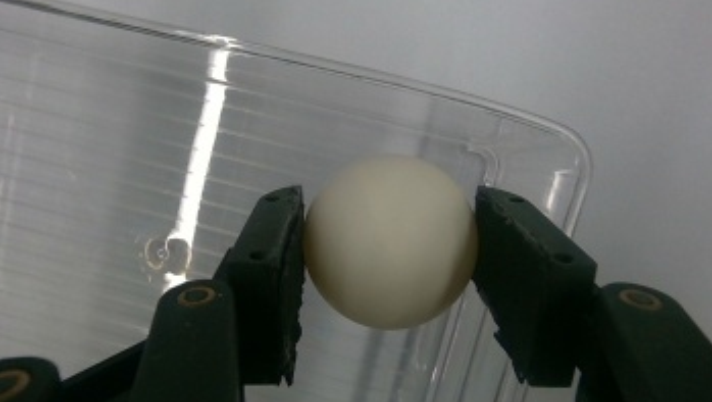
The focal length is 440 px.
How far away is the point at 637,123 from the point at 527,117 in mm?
45

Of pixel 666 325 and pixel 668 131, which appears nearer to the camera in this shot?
pixel 666 325

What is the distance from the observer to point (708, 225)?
0.186 meters

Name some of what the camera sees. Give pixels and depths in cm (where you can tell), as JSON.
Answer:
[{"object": "clear plastic bin", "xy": [72, 154]}, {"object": "cream ball", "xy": [390, 241], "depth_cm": 8.8}]

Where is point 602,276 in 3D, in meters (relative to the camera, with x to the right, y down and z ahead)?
(0.106, 0.032, 0.191)

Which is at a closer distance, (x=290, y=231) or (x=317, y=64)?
(x=290, y=231)

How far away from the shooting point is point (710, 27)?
178 millimetres

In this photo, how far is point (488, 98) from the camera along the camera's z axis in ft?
0.605

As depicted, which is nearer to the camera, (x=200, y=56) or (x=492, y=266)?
(x=492, y=266)

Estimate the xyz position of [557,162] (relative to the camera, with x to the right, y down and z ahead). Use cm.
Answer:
(8.5, -1.6, 18.7)

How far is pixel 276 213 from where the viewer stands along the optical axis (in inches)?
3.61

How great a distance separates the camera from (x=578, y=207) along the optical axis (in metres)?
0.188

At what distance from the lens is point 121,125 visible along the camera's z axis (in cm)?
18.9

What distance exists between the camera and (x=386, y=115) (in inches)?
7.30

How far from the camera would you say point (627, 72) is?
181mm

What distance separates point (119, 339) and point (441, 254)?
0.179 metres

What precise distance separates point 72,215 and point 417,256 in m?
0.176

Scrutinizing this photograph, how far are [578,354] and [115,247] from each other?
0.190 m
